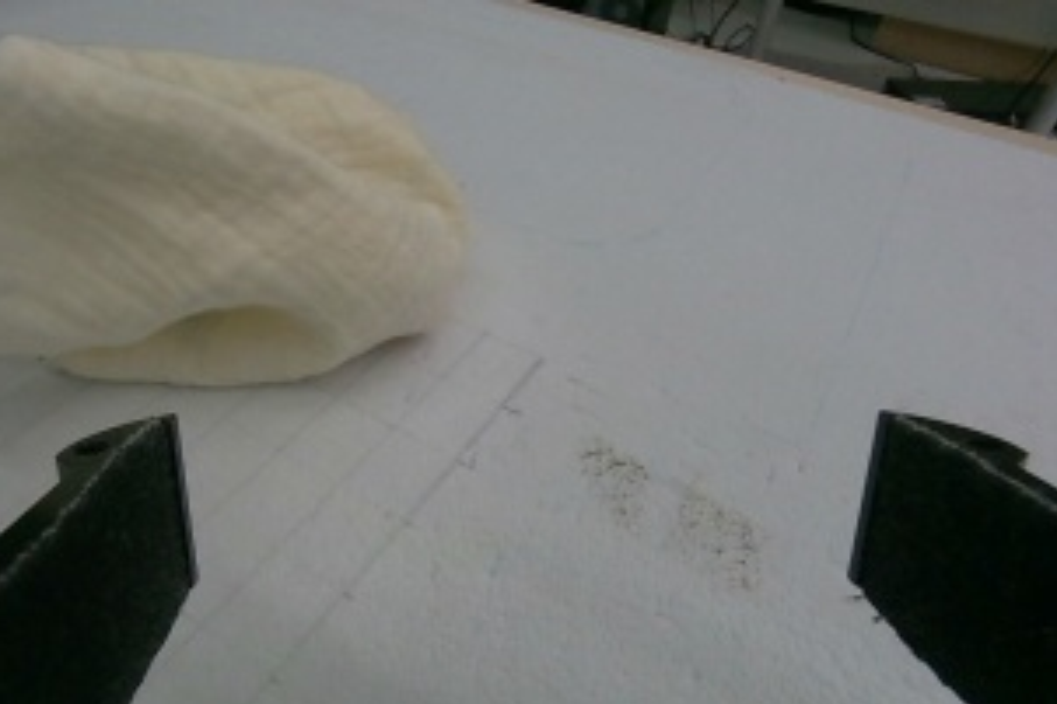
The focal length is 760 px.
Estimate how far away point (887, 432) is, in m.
0.09
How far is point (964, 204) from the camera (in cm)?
30.5
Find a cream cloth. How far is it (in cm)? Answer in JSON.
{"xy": [166, 218], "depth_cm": 17.0}
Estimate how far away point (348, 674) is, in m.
0.16
